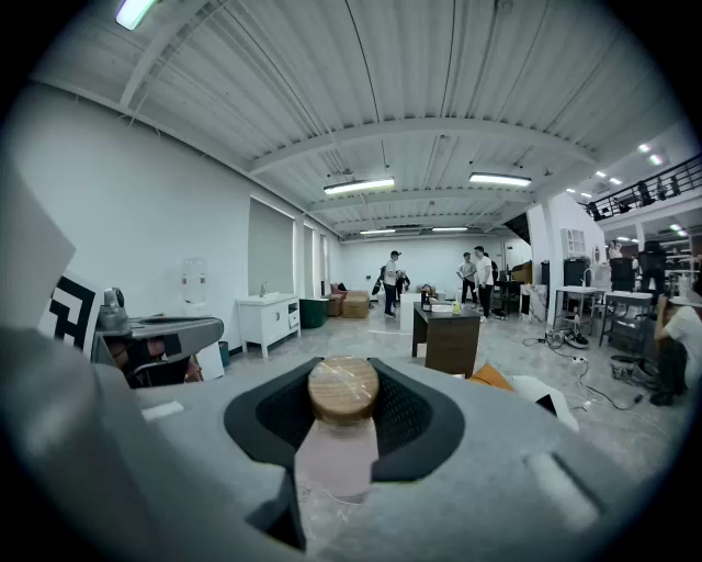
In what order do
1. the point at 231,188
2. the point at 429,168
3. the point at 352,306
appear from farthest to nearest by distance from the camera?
the point at 352,306, the point at 429,168, the point at 231,188

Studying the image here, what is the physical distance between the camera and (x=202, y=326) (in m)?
0.133

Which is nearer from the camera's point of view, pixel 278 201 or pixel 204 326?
pixel 204 326

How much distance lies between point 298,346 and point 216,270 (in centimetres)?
162.5

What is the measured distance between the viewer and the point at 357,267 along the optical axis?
5.746 metres

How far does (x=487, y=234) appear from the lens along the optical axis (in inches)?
176.51

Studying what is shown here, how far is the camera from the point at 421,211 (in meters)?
4.297

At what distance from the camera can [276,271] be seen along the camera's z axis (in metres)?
3.253

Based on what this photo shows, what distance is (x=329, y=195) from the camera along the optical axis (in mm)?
3470

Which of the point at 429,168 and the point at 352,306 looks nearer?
the point at 429,168

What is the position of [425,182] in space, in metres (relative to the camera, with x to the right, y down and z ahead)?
(1.508, -1.844, 2.793)

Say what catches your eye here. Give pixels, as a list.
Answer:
- small pale pink container (337, 450)
- round wooden lid (343, 391)

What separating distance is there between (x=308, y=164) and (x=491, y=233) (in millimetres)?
5882

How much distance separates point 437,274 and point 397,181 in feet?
11.300

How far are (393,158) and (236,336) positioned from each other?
11.593 feet

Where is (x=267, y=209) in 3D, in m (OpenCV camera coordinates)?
(-1.548, -1.333, 2.907)

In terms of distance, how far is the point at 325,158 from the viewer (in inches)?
86.23

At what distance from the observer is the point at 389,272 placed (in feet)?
12.765
